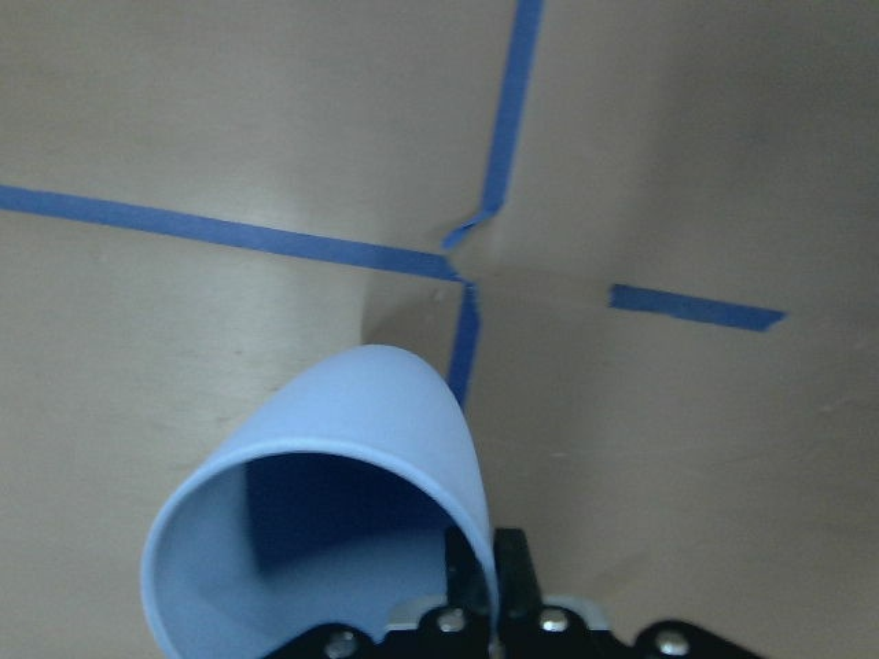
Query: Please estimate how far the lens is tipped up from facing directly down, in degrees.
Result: 14 degrees
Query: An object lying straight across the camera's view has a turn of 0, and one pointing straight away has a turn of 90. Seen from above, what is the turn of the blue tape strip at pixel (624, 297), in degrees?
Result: 9 degrees
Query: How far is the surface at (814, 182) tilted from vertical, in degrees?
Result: 90 degrees
